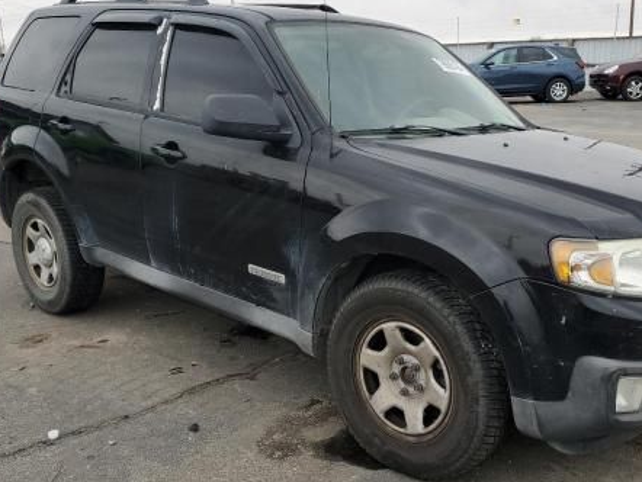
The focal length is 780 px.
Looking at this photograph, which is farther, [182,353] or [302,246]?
[182,353]

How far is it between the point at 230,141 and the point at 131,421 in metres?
1.33

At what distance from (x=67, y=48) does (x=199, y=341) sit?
6.37 ft

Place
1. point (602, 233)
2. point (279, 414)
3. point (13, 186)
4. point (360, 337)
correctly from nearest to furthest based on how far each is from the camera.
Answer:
point (602, 233)
point (360, 337)
point (279, 414)
point (13, 186)

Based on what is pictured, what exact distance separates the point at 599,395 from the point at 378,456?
942mm

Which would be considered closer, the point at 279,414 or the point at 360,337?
the point at 360,337

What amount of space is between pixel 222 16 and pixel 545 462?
2.51 meters

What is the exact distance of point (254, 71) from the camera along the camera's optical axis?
3592 mm

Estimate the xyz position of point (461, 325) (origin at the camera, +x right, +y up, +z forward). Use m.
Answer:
(0.49, -0.30, 2.69)

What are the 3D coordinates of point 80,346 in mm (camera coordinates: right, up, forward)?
(-1342, -590, 4493)

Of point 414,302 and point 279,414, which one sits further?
point 279,414

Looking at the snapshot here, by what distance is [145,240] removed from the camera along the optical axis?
13.4 ft

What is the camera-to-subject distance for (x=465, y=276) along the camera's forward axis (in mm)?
2661

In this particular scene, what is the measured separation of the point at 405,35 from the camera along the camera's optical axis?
4.31 meters

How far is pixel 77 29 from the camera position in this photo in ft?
15.7

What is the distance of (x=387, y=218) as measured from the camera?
9.45 feet

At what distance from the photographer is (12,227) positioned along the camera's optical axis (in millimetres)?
5185

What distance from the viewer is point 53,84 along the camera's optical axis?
479 centimetres

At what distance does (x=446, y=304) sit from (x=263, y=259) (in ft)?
3.27

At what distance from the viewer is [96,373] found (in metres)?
4.10

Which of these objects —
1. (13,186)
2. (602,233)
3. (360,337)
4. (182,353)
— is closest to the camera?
(602,233)

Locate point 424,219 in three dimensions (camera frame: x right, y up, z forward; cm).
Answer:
(37, 8, 278)

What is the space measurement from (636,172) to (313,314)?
57.4 inches
